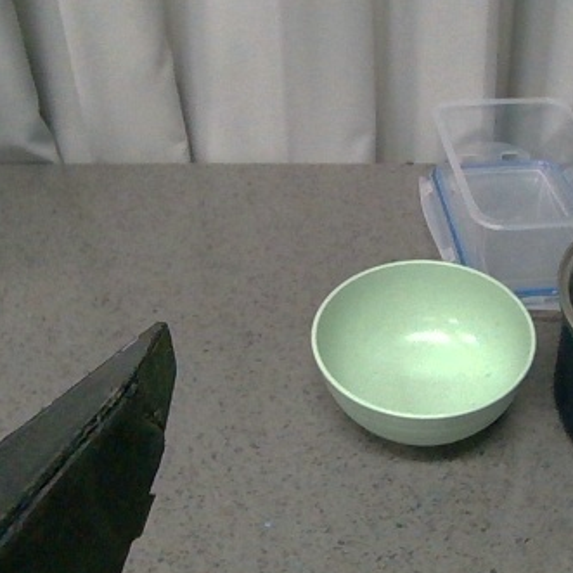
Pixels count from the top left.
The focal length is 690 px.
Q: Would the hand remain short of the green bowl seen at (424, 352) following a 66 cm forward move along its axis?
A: nope
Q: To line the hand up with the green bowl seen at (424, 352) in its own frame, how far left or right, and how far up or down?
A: 1.7 cm right / 26.1 cm down
